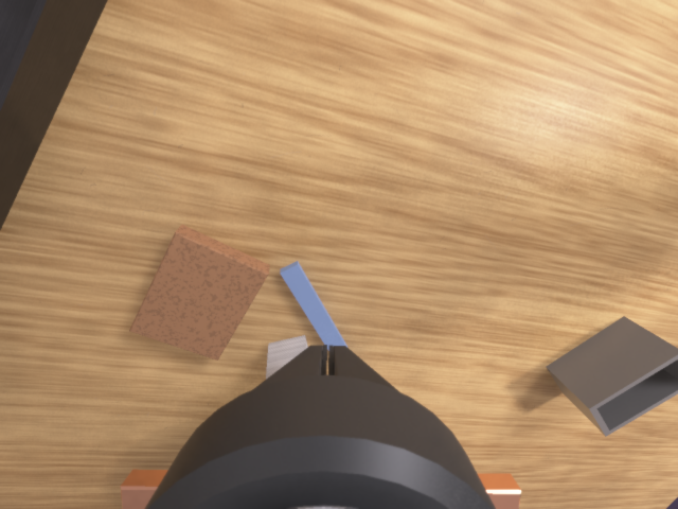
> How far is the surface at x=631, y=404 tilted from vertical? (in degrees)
0 deg
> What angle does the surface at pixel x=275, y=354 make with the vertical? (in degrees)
0 deg
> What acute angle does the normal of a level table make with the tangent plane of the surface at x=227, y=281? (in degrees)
90 deg
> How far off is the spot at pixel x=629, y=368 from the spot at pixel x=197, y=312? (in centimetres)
30 centimetres
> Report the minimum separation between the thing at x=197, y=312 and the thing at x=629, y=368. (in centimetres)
24 centimetres
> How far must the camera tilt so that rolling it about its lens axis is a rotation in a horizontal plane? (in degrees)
25 deg
